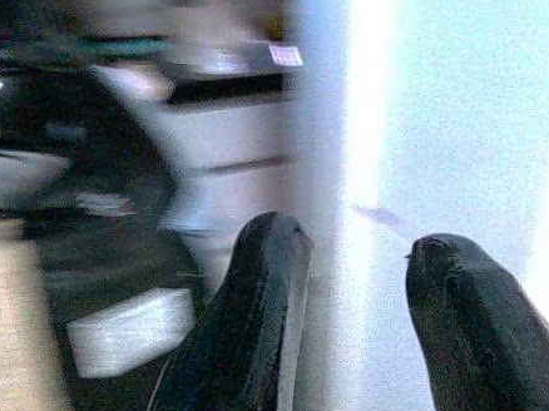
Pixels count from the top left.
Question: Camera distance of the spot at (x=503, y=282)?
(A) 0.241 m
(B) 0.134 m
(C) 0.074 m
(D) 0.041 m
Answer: (C)

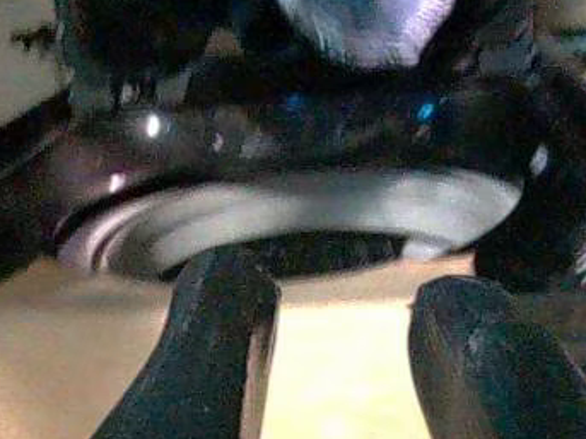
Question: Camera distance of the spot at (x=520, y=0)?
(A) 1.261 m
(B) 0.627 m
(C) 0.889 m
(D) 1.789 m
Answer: (B)

